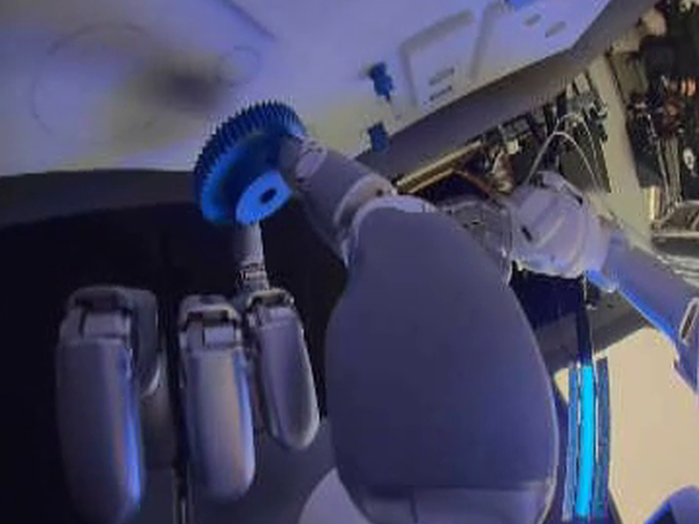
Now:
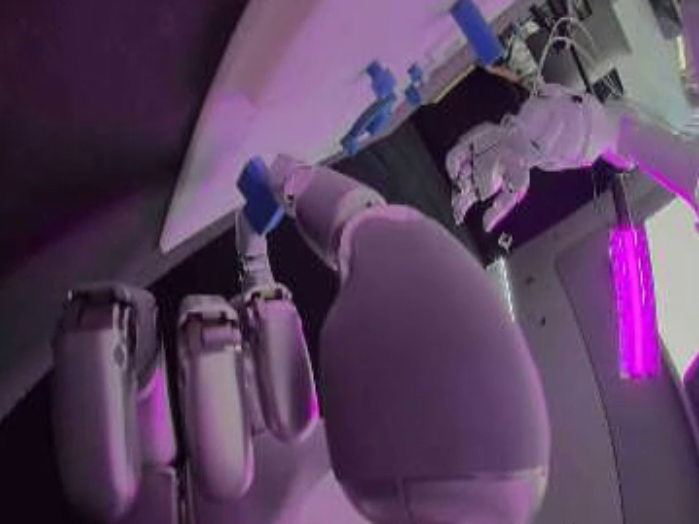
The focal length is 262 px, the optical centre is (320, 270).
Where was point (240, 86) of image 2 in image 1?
moved
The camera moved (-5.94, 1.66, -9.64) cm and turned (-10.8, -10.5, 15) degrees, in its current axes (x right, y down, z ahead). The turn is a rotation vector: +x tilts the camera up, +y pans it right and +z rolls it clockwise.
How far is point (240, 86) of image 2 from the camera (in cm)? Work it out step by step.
In image 1: it moved, so can't triangulate
Estimated depth ≈ 7.6 cm
